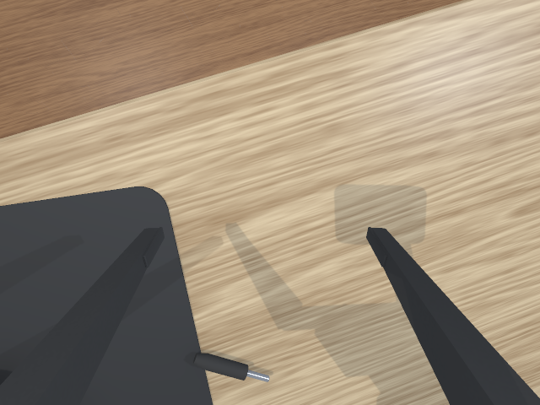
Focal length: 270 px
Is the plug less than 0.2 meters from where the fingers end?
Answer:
yep
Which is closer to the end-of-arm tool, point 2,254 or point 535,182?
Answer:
point 2,254
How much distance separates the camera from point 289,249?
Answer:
0.178 meters
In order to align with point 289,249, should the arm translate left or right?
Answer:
right
